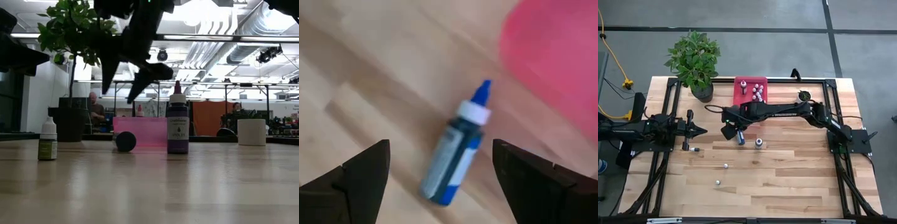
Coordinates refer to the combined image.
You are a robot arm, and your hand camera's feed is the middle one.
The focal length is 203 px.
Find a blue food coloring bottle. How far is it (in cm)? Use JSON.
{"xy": [453, 155], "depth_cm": 17.5}
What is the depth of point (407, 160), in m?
0.217
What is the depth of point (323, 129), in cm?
23.4
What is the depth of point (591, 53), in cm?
18.1
